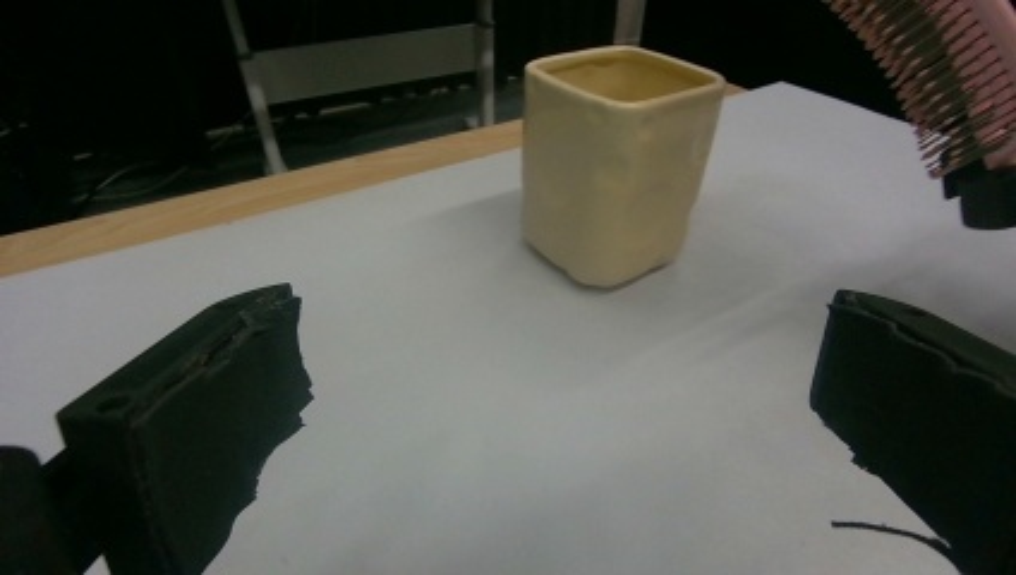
Prompt: Suppose the picture is shown in a mirror. Does the brush near (940,41) then appear on the left? Answer in JSON.
Response: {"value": "yes"}

Prompt: If a background remover erased everything farther away than the nearer of the brush near (940,41) and the beige square cup near (590,207), would the brush near (940,41) be erased? Answer in JSON.
Response: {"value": "no"}

Prompt: If every pixel's x were replaced by width minus x, which side would the brush near (940,41) land on, right or left? Answer in JSON.
Response: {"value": "left"}

Prompt: A gripper starting at the camera moves straight at a fixed speed. Which of the brush near (940,41) or the beige square cup near (590,207) takes more time to reach? Answer in JSON.
Response: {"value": "the beige square cup"}

